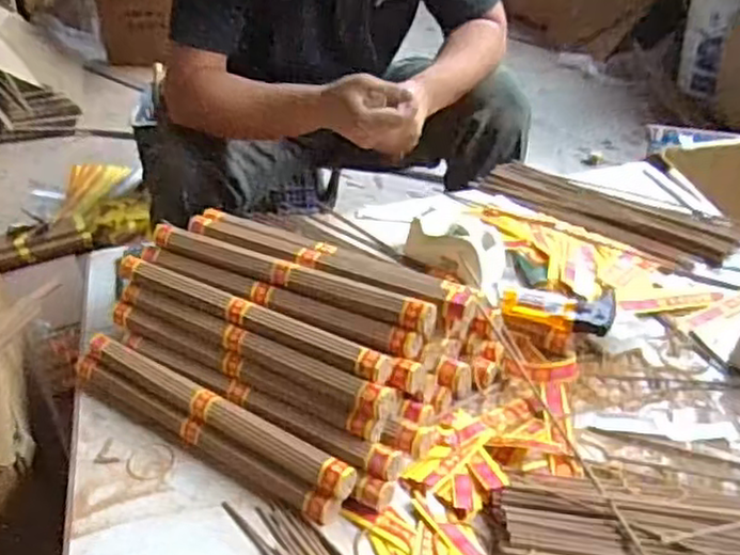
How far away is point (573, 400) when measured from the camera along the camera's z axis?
2.361 ft

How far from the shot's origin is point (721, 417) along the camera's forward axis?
697mm

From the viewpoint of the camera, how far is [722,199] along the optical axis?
1229 mm

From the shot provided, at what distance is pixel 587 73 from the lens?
2574 mm

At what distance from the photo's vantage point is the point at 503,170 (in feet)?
3.606

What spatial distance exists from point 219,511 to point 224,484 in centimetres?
2.9

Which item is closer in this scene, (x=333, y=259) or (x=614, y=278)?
(x=333, y=259)

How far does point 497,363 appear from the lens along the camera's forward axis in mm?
736

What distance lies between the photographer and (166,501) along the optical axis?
0.609 m

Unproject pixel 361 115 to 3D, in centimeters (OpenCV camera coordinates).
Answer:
(-1.5, -20.0, 94.6)

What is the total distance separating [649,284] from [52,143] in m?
1.954

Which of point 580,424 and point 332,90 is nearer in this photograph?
point 580,424

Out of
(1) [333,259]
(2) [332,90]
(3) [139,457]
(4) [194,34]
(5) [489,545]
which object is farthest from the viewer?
(4) [194,34]

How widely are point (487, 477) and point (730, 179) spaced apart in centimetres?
79.9

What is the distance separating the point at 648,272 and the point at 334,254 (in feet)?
1.198

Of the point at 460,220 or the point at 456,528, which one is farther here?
the point at 460,220

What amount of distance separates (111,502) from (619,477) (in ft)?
1.393

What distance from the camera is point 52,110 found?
7.725 ft

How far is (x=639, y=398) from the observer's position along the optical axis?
0.719 meters

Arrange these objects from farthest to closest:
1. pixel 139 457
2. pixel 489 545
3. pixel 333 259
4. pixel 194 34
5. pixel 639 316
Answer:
pixel 194 34 → pixel 639 316 → pixel 333 259 → pixel 139 457 → pixel 489 545

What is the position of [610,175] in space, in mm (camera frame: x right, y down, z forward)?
(319, -136, 1082)

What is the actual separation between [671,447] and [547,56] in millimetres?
2167

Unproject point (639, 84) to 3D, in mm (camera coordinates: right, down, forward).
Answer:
(813, -590, 2492)
